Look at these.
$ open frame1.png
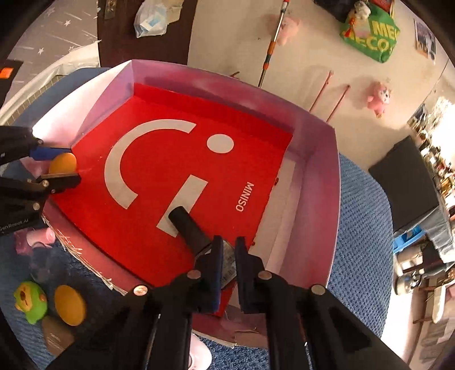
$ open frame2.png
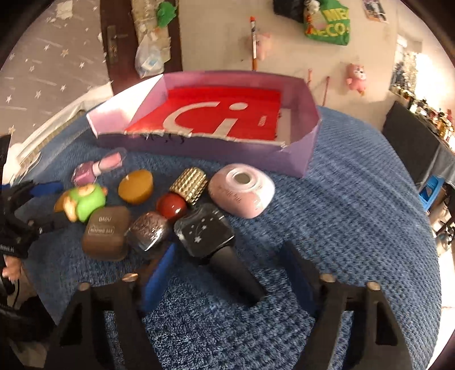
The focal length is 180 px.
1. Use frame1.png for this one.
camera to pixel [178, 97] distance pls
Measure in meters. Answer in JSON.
{"estimate_m": 0.205}
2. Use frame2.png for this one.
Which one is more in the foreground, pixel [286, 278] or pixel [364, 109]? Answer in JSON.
{"estimate": "pixel [286, 278]"}
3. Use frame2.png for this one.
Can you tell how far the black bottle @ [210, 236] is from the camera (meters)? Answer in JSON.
{"estimate_m": 0.109}
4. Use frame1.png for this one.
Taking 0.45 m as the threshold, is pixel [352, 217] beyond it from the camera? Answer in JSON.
{"estimate": false}
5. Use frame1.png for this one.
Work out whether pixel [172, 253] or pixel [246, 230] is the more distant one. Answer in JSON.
{"estimate": "pixel [246, 230]"}
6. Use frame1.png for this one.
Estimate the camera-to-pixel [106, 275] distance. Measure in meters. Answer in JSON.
{"estimate_m": 0.112}
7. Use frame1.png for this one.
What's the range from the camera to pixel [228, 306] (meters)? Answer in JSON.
{"estimate_m": 0.126}
